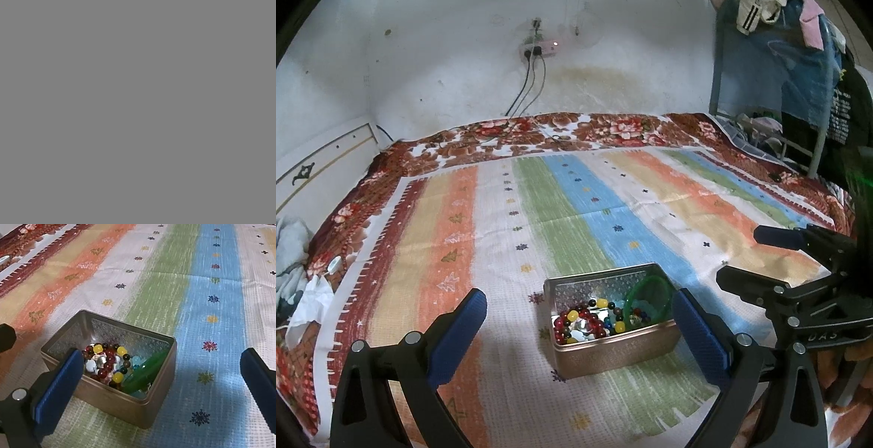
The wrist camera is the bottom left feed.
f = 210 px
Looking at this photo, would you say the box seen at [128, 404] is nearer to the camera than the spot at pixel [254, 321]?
Yes.
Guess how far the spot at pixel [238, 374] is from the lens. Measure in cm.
Around 26.1 centimeters.
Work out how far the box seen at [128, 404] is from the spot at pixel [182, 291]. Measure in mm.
Around 270 millimeters.
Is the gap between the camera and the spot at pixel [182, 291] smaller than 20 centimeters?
No.
